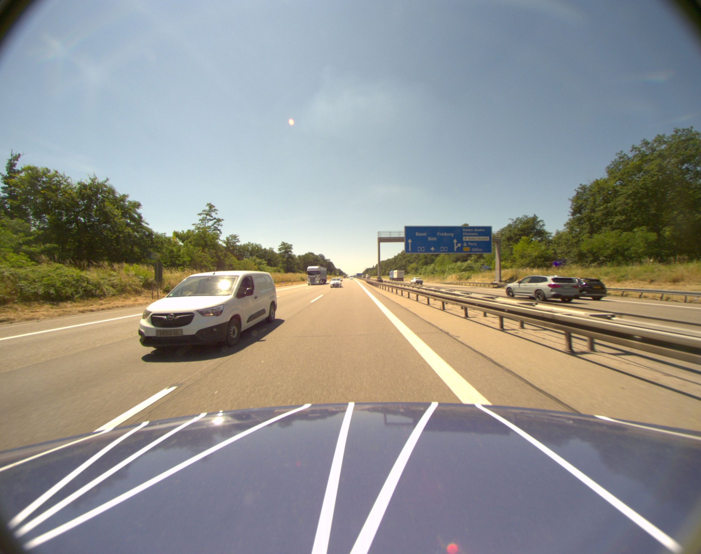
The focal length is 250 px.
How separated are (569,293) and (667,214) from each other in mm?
30904

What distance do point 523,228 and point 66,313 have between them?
239ft

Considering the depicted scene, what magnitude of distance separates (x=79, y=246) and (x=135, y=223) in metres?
5.91

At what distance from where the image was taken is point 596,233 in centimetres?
3421

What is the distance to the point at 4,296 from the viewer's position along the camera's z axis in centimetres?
1147

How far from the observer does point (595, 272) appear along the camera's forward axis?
26797 mm

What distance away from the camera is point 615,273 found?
24750 millimetres

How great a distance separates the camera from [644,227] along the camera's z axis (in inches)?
1000

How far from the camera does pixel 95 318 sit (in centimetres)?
1203

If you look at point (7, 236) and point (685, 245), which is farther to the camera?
point (685, 245)

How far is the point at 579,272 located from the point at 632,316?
78.1ft

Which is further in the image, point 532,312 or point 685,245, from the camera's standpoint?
point 685,245

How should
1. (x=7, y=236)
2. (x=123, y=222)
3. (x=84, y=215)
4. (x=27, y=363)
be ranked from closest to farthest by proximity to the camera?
(x=27, y=363) < (x=7, y=236) < (x=84, y=215) < (x=123, y=222)

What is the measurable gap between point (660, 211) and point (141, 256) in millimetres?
59170

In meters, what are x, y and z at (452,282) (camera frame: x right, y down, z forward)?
(22.44, 0.53, 54.80)

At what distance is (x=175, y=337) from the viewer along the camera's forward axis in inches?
197

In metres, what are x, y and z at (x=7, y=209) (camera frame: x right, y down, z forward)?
(-32.33, -6.54, 23.09)

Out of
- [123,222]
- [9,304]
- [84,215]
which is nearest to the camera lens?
[9,304]

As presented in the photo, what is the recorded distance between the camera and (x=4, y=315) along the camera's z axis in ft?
35.3

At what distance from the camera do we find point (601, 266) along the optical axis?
3117 cm

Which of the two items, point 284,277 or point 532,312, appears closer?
point 532,312

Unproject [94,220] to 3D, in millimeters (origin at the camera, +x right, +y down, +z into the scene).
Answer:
(-25576, -5881, 24431)

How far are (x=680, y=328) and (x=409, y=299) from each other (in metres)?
10.8
